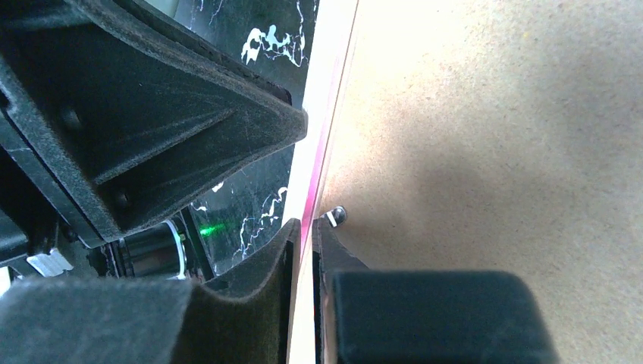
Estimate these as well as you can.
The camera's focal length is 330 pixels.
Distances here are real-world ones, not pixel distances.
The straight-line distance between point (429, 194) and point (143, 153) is 0.09 m.
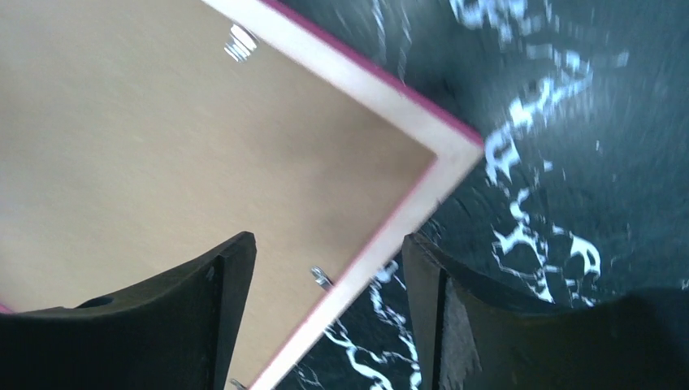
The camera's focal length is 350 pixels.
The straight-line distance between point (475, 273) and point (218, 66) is 0.16 m.
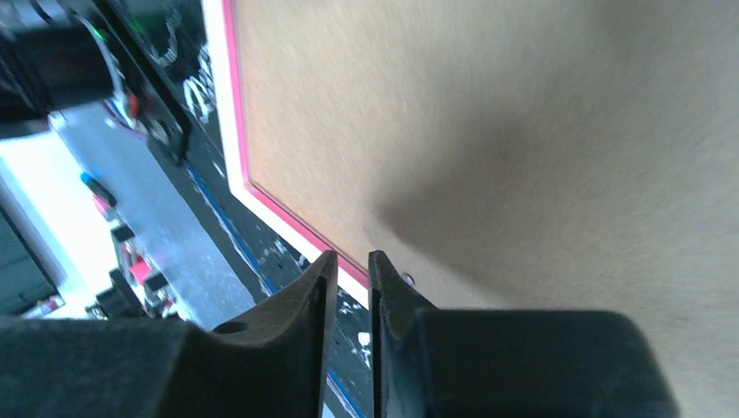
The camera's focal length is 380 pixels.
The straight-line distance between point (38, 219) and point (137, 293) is 1.37 m.
